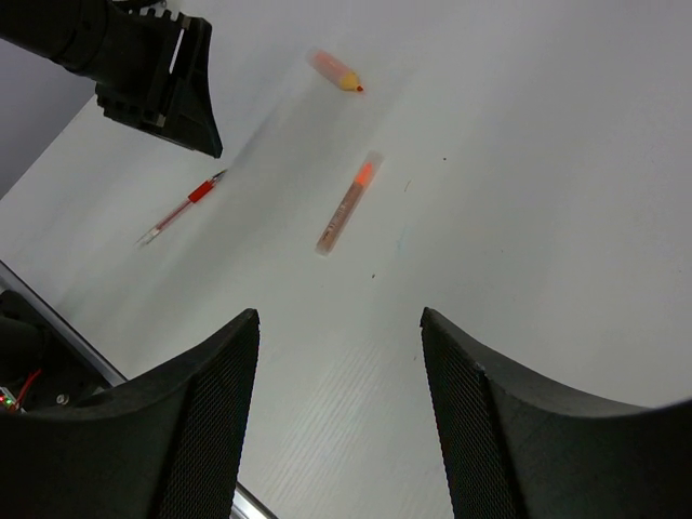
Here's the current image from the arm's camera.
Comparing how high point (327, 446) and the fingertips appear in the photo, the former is lower.
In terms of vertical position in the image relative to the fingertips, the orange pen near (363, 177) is further up.
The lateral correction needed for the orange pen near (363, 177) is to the right.
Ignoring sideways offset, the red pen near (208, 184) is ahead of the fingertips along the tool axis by 30.1 centimetres.
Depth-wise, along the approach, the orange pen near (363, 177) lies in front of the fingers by 26.0 centimetres.
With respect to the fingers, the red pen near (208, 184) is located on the left.
